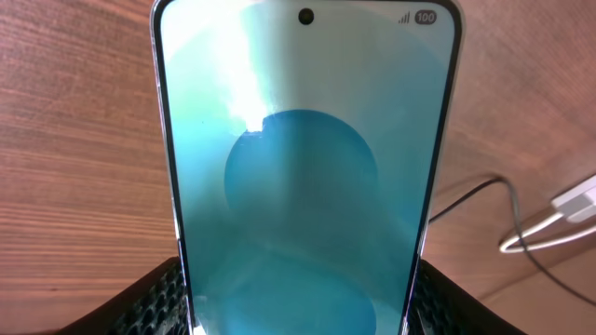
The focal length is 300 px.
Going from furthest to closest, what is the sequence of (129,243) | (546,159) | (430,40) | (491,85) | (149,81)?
(546,159) > (129,243) > (491,85) > (149,81) > (430,40)

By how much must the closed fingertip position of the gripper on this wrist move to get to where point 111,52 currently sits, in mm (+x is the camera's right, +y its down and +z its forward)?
(-71, -78, 19)

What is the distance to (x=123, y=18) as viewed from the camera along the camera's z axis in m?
0.107

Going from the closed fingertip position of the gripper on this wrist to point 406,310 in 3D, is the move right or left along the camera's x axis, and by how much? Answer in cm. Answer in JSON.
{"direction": "right", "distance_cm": 3.3}

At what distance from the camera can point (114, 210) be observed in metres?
0.182

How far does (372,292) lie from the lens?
0.087m

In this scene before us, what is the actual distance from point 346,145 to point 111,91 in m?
0.109

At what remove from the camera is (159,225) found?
205 millimetres

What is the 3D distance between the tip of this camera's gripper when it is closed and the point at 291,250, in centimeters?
1.6

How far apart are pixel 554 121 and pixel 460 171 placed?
0.073m

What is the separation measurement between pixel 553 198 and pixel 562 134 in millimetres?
144

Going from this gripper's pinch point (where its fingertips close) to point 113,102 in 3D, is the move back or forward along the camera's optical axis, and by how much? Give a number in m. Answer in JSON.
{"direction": "forward", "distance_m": 0.035}

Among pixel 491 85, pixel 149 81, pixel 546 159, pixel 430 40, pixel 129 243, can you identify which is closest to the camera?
pixel 430 40

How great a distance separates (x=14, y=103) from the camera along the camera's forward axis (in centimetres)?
12.1

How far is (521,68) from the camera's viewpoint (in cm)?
17.2

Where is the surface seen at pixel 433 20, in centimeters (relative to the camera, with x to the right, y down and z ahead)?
(2.9, -3.1, 6.4)

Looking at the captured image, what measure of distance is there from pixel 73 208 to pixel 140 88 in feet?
0.315

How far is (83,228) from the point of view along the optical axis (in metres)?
0.188

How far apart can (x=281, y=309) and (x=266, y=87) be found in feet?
0.213

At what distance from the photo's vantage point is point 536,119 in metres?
0.215

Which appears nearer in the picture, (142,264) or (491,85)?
(491,85)

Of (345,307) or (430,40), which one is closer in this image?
(430,40)

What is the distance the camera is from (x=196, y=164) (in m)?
0.077

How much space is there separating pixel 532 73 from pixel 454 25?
0.515 feet

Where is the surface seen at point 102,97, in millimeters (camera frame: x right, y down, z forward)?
(-83, -30, 127)

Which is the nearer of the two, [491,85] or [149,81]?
[149,81]

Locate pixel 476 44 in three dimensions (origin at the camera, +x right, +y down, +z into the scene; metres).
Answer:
(0.090, -0.063, 0.152)
